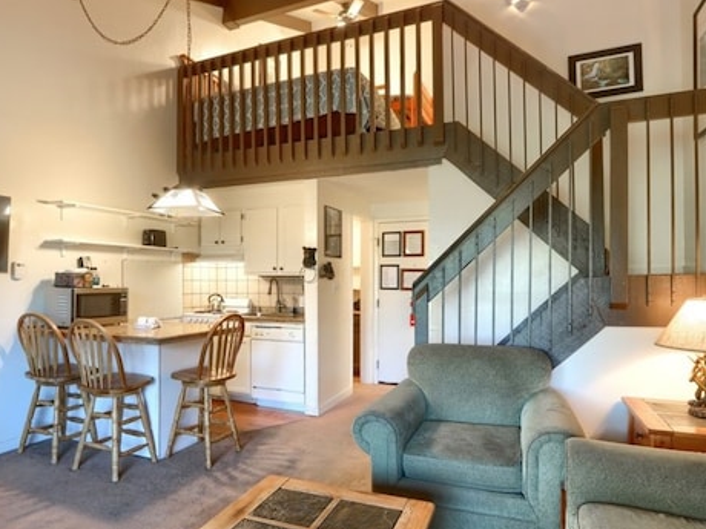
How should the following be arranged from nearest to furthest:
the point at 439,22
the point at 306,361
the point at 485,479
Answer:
the point at 485,479 → the point at 439,22 → the point at 306,361

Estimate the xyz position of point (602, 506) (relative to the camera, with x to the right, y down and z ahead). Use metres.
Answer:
(0.82, 0.81, 1.54)

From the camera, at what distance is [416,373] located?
269 centimetres

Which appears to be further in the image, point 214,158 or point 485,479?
point 214,158

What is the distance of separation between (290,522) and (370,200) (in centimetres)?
419

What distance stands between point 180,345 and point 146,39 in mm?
3053

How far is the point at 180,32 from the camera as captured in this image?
471 cm

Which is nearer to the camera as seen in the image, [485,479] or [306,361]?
[485,479]

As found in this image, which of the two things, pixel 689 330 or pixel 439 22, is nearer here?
pixel 689 330

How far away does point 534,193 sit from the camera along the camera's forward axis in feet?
9.02

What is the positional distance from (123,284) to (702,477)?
4.16 meters

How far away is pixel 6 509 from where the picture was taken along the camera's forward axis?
2.27 m

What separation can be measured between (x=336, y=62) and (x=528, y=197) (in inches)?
108

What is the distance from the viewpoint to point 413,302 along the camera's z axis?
309cm

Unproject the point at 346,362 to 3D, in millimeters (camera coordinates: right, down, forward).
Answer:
(-86, 1052, 4819)

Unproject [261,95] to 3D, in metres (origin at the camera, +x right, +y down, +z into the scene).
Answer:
(-0.87, -1.58, 4.28)

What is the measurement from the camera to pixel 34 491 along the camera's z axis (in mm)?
2479

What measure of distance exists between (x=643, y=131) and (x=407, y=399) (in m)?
2.68

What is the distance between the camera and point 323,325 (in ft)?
14.0

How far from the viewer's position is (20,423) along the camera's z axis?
3193mm

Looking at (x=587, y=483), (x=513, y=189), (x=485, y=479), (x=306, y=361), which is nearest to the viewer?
(x=587, y=483)

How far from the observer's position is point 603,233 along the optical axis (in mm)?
2829

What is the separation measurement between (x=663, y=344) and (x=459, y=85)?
9.02 ft
